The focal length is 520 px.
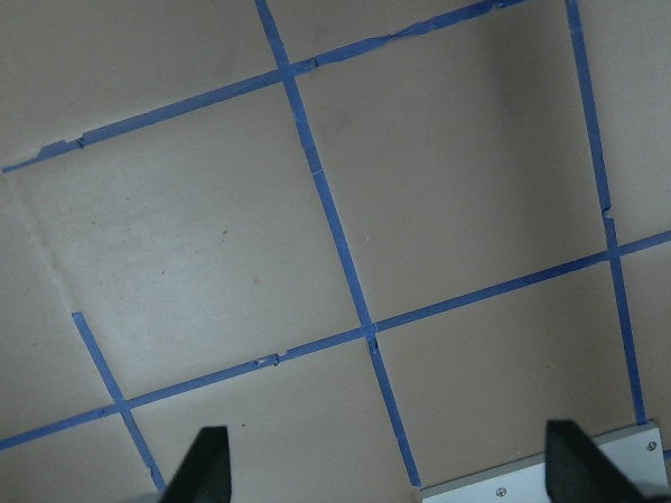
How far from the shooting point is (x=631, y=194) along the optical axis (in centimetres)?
45.9

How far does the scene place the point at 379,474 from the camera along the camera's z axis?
0.534m

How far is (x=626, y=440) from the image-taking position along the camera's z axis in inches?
20.74

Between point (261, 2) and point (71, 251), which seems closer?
point (261, 2)

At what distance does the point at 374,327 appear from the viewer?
1.597 ft

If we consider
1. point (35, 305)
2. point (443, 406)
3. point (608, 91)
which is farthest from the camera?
point (443, 406)

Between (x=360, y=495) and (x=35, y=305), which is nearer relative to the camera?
(x=35, y=305)

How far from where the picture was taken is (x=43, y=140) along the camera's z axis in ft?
1.403

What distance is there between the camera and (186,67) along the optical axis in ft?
1.365

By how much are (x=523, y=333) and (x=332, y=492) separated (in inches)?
10.02

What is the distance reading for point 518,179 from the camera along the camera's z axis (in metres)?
0.452

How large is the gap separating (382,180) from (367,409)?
226 mm

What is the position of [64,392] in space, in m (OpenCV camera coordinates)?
(-0.254, 0.132, 0.493)

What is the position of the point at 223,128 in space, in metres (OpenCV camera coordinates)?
(-0.093, -0.102, 0.430)

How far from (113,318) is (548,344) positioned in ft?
1.341

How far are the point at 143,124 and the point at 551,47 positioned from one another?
1.122 feet

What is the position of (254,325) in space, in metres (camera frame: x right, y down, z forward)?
(-0.074, 0.068, 0.482)

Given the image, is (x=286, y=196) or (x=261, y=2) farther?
(x=286, y=196)

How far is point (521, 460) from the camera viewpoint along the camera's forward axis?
0.537 m

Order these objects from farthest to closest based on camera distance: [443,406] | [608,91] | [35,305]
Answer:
[443,406] > [35,305] > [608,91]

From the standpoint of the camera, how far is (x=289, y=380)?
0.499 metres

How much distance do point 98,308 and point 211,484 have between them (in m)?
0.388

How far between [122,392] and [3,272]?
0.150 m
